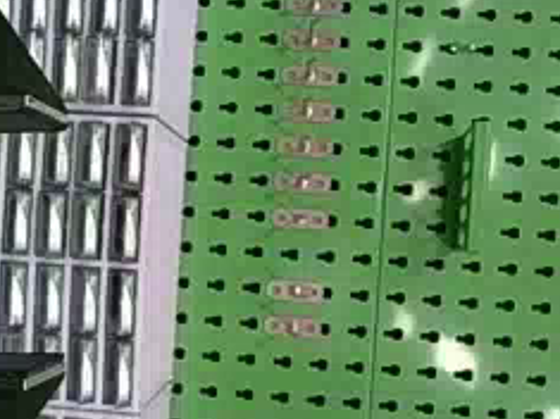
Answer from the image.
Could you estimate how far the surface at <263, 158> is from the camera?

about 729 mm

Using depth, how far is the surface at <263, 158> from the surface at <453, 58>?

about 298 mm

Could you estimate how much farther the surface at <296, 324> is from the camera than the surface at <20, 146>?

about 126 mm

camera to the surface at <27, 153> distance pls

about 582 mm

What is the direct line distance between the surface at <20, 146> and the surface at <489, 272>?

about 612 mm

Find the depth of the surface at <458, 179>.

about 700 mm

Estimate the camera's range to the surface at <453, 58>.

about 723 mm

